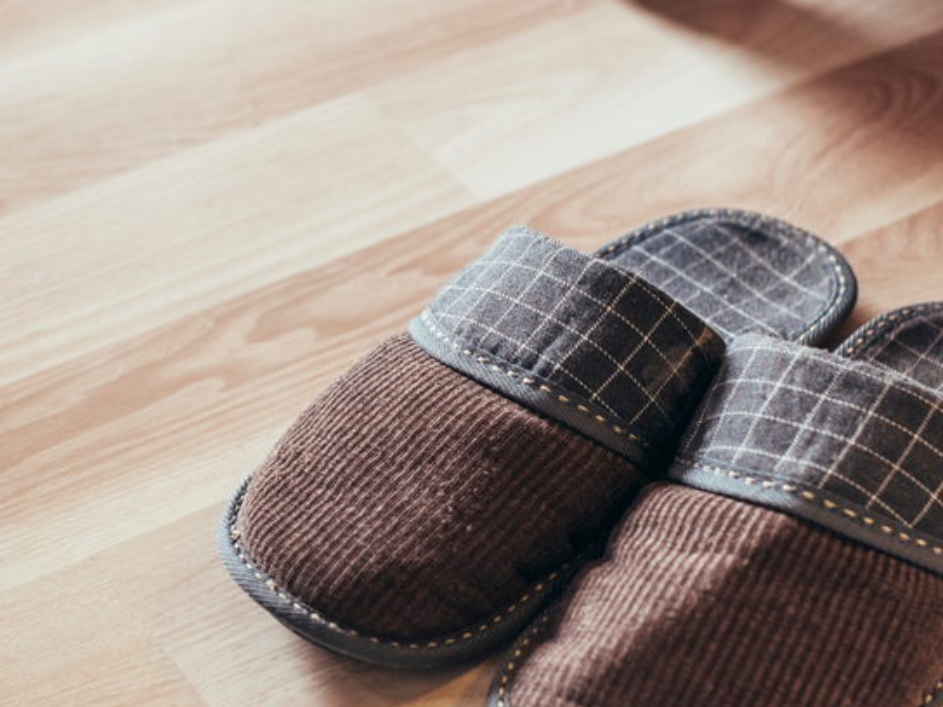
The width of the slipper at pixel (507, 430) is 9.0 cm.
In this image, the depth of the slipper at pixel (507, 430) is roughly 62.8 cm.
